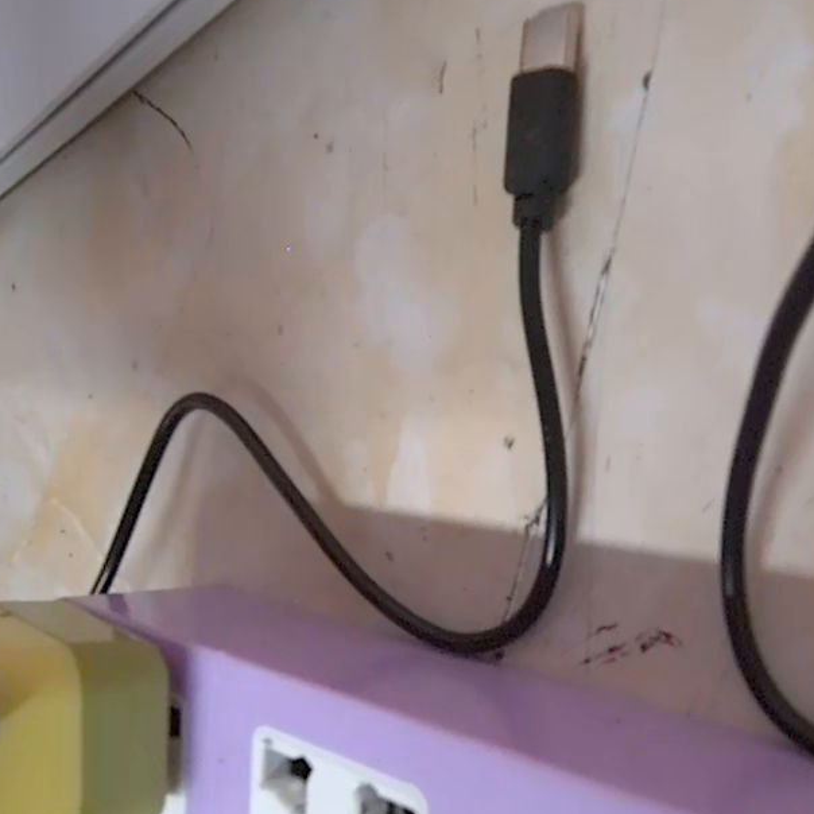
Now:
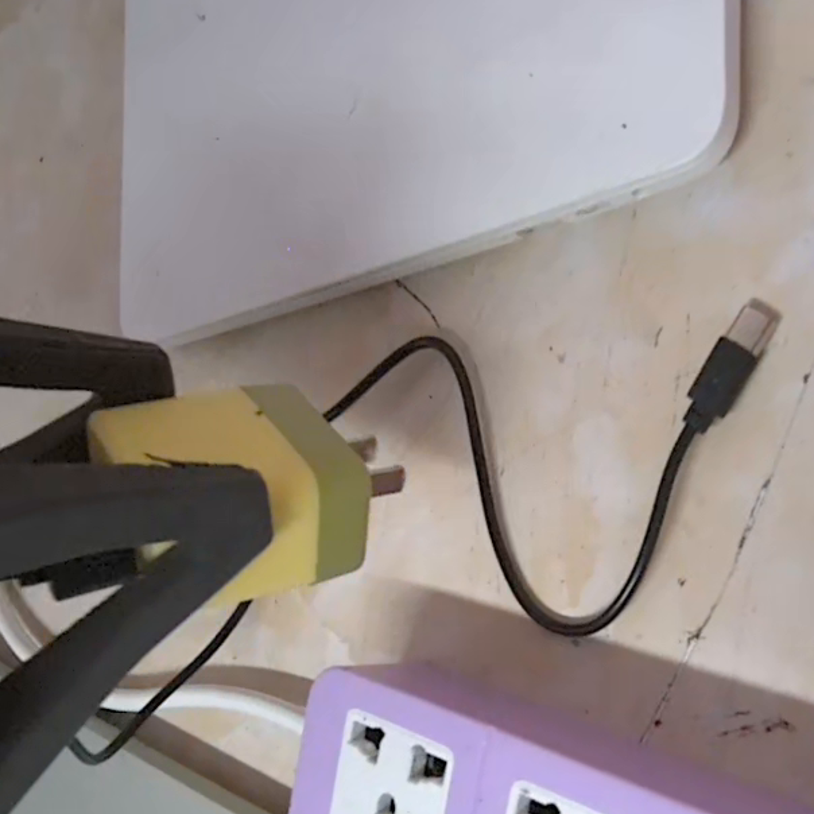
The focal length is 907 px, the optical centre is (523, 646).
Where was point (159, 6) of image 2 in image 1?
out of view
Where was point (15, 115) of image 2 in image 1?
out of view
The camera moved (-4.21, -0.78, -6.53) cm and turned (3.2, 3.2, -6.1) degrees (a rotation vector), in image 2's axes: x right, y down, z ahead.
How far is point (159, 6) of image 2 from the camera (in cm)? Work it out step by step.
Match in image 1: out of view, so can't triangulate
Depth by eye ≈ 29.0 cm
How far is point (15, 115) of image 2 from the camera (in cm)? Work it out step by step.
Match in image 1: out of view, so can't triangulate
Depth by eye ≈ 37.4 cm
